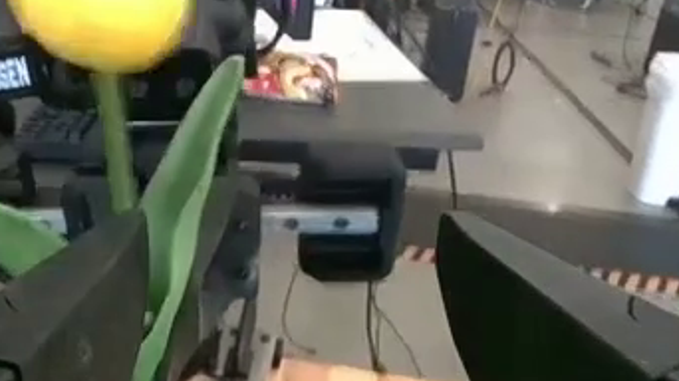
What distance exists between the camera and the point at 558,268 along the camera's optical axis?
0.09 m

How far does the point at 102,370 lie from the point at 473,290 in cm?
5.2

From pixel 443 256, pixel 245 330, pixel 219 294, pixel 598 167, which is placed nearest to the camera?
pixel 443 256

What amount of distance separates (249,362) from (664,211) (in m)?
3.07

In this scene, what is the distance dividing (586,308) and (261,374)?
1.766ft

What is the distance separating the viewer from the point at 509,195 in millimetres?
3151

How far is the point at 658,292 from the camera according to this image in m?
2.59

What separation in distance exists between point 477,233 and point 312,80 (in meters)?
0.75

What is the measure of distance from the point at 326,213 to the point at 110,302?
0.667 feet

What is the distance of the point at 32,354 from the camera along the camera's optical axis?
0.191ft

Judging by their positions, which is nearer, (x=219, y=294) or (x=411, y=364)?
(x=219, y=294)

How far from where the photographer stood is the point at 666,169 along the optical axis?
3312 mm

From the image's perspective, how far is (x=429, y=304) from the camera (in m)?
2.21

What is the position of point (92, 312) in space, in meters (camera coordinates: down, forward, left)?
(0.014, 0.072, 0.029)

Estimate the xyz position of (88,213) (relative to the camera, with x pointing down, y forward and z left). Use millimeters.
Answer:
(9, 241, 98)

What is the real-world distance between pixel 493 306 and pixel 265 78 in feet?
2.52

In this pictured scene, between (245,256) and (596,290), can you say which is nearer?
(596,290)

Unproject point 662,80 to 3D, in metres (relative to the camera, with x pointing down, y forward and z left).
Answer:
(-0.517, 3.189, -1.461)

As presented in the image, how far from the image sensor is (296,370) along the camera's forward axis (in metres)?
0.63

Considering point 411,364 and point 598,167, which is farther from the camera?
point 598,167

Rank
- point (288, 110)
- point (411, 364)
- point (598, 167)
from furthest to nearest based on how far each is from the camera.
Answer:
point (598, 167), point (411, 364), point (288, 110)

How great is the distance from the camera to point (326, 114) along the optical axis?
835 millimetres

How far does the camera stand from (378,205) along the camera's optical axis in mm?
280
